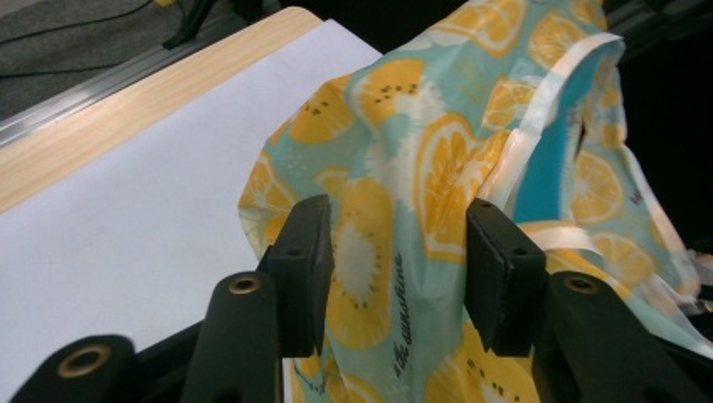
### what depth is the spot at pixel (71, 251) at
0.300 m.

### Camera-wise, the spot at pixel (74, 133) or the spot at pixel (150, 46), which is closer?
The spot at pixel (74, 133).

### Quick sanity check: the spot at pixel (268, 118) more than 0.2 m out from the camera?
Yep.

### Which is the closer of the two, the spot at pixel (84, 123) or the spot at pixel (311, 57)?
The spot at pixel (84, 123).

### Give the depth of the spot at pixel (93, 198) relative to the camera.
0.324 m.

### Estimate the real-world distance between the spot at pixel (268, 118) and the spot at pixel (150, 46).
1.126 m.

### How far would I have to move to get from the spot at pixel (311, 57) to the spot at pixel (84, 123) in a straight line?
0.272 m.

